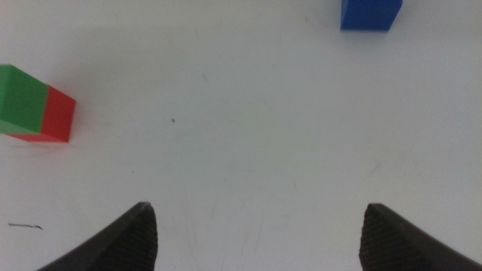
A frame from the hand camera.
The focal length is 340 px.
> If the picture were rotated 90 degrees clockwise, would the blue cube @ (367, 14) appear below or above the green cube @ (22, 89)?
Below
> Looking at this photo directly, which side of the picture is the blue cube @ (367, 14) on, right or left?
Right
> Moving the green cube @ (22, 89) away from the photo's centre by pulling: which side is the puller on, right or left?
Left
